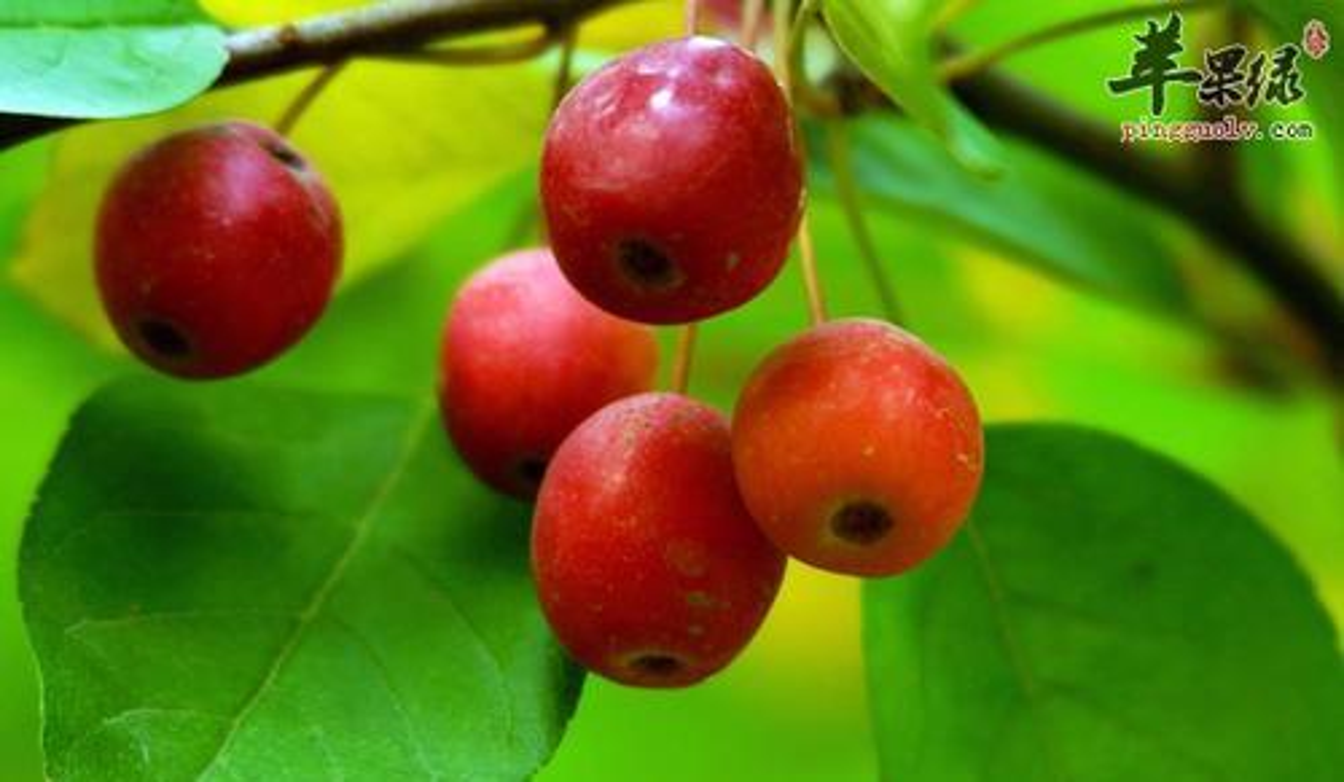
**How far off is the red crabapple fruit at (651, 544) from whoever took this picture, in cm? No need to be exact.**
21 centimeters

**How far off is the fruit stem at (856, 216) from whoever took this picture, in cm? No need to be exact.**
25 centimeters

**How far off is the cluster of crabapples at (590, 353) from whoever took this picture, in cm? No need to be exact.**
23 centimeters

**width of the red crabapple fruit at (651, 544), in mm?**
19 millimeters

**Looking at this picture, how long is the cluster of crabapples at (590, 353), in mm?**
58 millimeters

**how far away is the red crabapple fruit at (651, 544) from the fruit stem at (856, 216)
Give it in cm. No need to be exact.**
5 centimeters

